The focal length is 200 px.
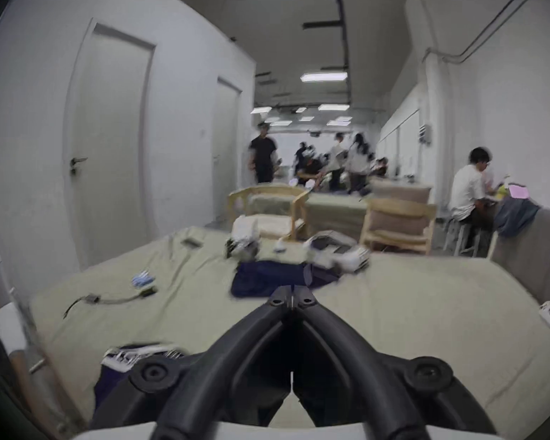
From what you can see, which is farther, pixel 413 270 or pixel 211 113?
pixel 211 113

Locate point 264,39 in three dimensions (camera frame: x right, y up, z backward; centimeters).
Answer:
(-50.1, 590.3, -486.6)

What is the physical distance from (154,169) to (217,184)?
121.1 centimetres

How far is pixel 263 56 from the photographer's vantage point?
19.698 ft

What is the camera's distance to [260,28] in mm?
4246

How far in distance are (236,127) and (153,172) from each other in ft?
6.300

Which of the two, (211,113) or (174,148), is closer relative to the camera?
(174,148)

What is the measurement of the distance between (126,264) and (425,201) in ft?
5.581

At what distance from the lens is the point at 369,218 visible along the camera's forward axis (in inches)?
55.95

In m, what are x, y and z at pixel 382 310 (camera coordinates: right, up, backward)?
(0.329, -0.291, -0.535)

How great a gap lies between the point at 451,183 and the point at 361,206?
2317 millimetres

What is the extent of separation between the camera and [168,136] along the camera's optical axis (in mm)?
1955

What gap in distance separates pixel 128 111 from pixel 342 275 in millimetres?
2231

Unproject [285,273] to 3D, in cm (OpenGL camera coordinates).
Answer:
(3.4, -18.2, -66.8)

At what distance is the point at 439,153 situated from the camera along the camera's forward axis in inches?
100.94

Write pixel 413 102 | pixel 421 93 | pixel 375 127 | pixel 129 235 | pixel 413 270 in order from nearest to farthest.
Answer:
pixel 413 270 → pixel 129 235 → pixel 421 93 → pixel 413 102 → pixel 375 127

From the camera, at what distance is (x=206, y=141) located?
101.71 inches

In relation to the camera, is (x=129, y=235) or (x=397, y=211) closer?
(x=397, y=211)

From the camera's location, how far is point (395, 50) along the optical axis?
13.732 ft

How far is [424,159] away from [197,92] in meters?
4.215

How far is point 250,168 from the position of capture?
3.770 meters

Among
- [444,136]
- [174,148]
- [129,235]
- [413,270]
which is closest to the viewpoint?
[413,270]

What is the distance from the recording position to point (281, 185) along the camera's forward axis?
5.628ft
